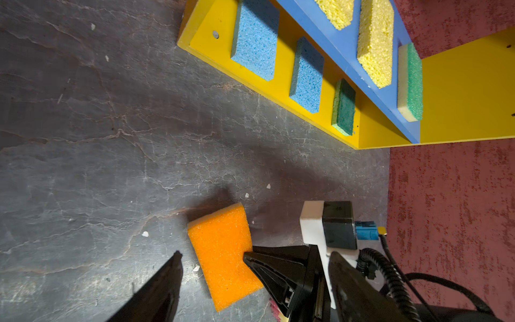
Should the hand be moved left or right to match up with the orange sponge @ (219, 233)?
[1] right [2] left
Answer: 2
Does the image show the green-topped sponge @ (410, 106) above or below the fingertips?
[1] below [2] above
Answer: 2
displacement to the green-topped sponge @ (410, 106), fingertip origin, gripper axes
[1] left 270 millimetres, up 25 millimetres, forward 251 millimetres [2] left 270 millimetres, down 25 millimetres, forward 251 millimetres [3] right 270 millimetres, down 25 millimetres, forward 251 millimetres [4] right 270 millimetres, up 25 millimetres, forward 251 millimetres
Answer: 4
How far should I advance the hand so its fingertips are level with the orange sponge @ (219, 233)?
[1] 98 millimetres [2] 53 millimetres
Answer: 1
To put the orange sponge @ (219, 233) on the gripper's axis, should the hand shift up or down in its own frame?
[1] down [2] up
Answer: 1
